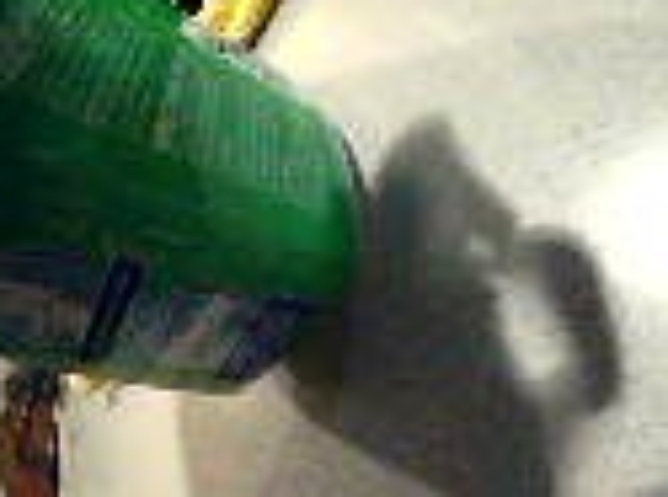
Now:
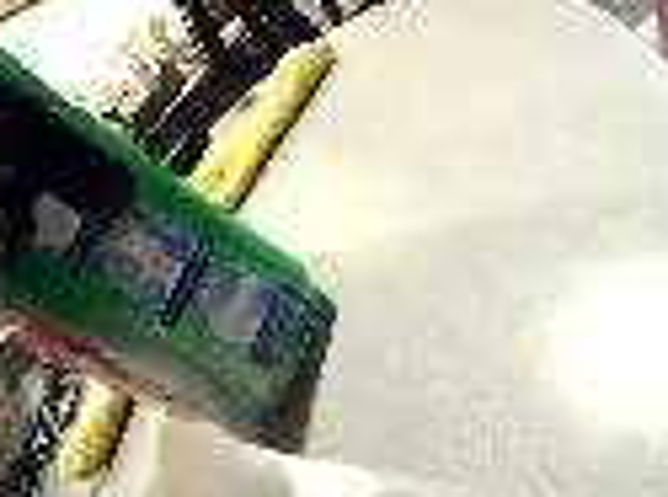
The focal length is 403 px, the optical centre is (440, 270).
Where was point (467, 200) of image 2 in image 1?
[587, 70]
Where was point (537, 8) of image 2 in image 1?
out of view
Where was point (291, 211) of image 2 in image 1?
[310, 60]
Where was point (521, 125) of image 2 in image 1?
out of view
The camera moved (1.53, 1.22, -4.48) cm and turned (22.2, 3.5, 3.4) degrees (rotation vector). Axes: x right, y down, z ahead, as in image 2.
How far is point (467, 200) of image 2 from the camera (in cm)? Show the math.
In image 1: (587, 70)
Lens distortion: too large to triangulate
Depth by eye ≈ 13.4 cm
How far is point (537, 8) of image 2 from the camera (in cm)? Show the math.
In image 1: out of view, so can't triangulate
Depth by eye ≈ 17.7 cm
